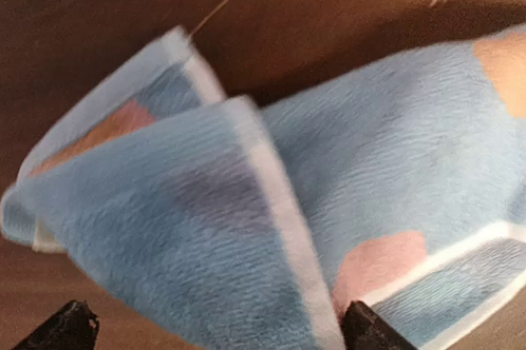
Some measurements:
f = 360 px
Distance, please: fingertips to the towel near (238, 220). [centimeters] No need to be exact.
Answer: Something like 3 centimeters.
